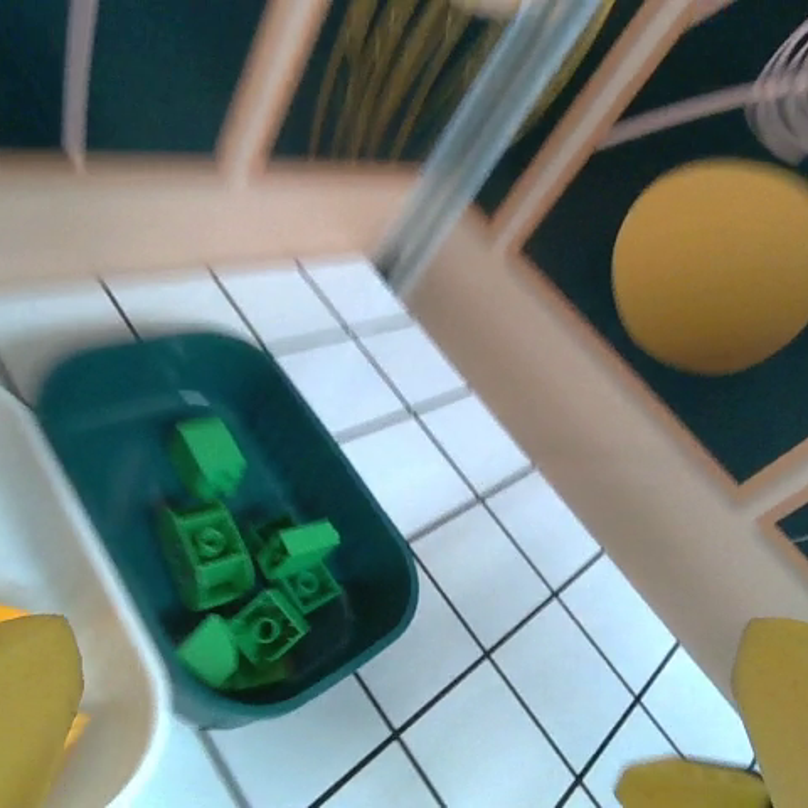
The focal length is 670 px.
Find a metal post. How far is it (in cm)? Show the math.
Position in the image: (485, 135)
Endpoints: (452, 116), (506, 151)
Size in the image = √((506 − 452)² + (151 − 116)²) = 64 px
True size ≈ 6.3 cm
Distance from the camera = focal length × true size / size in the image = 670 × 6.3 / 64 = 66.0 cm
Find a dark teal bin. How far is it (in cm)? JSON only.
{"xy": [384, 531], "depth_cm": 42.4}
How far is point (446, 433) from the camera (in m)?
0.616
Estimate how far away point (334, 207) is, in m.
0.640
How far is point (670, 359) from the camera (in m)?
0.606
